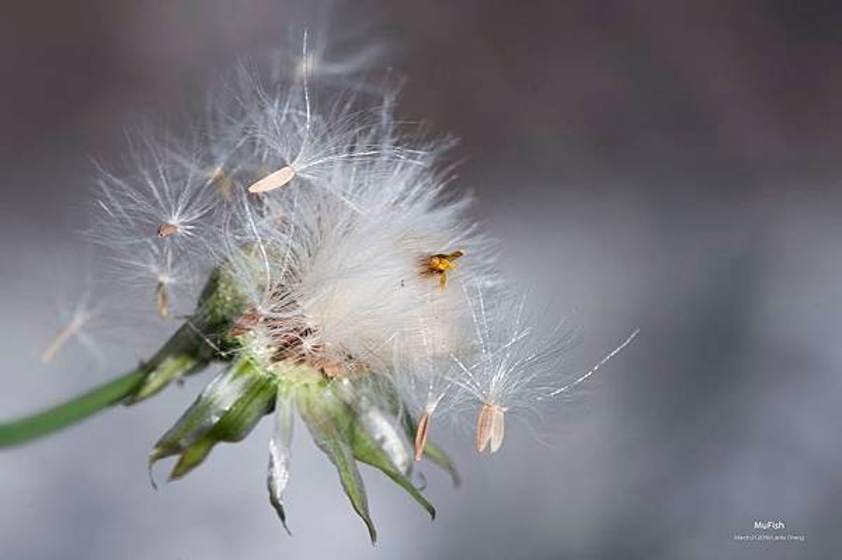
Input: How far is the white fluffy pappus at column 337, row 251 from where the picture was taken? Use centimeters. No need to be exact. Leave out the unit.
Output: 10
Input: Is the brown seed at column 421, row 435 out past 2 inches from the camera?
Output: Yep.
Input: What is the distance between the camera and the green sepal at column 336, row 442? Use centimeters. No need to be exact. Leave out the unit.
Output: 10
